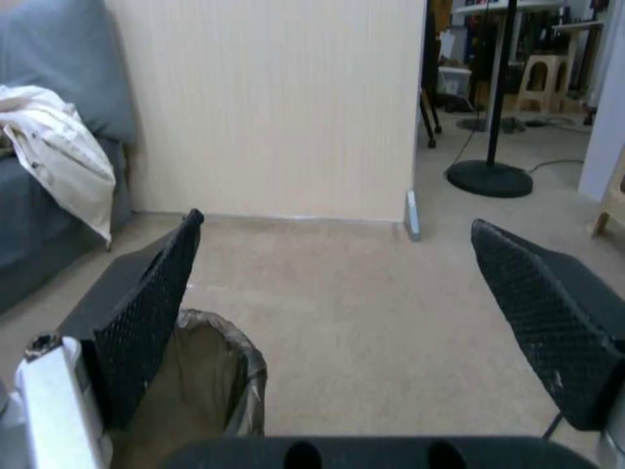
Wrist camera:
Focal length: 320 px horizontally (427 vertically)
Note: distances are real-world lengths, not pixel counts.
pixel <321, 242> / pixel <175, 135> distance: 0.68 m
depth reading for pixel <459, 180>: 1.57 m
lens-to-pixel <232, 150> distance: 1.27 m
